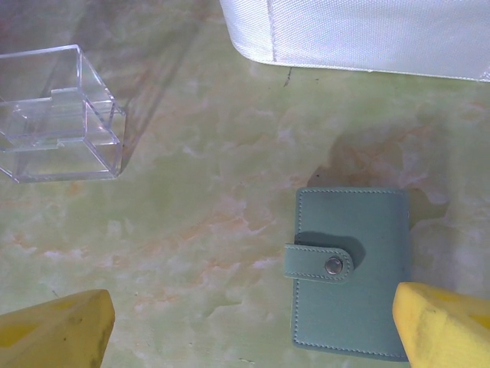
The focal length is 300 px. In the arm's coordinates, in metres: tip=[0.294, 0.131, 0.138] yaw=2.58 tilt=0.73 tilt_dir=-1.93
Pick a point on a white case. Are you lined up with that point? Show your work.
White case: at (360, 34)
Going straight down, the gripper lands at: (283, 282)
Offset right in the picture ≈ 0.066 m
Offset up in the picture ≈ 0.161 m
Picture right, in the arm's axes = (cos(yaw), sin(yaw)) = (cos(2.58), sin(2.58)) = (-0.846, 0.533)
Picture up, in the arm's axes = (-sin(yaw), cos(yaw)) = (-0.533, -0.846)
Move = offset right * picture right + offset up * picture up = 0.066 * (-0.846, 0.533) + 0.161 * (-0.533, -0.846) = (-0.142, -0.101) m
Goal = tip + move = (0.294, 0.131) + (-0.142, -0.101) = (0.152, 0.030) m
Distance to move = sqrt((-0.142)^2 + (-0.101)^2) = 0.174 m
Lined up (within 0.02 m)? 0.174 >= 0.02, so no
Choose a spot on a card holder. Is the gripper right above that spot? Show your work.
Card holder: at (348, 273)
Going straight down, the gripper lands at: (283, 282)
Offset right in the picture ≈ 0.042 m
Offset up in the picture ≈ 0.006 m
Picture right, in the arm's axes = (cos(yaw), sin(yaw)) = (cos(2.58), sin(2.58)) = (-0.846, 0.533)
Picture up, in the arm's axes = (-sin(yaw), cos(yaw)) = (-0.533, -0.846)
Move = offset right * picture right + offset up * picture up = 0.042 * (-0.846, 0.533) + 0.006 * (-0.533, -0.846) = (-0.039, 0.017) m
Goal = tip + move = (0.294, 0.131) + (-0.039, 0.017) = (0.255, 0.148) m
Distance to move = sqrt((-0.039)^2 + 0.017^2) = 0.043 m
Lined up (within 0.02 m)? 0.043 >= 0.02, so no
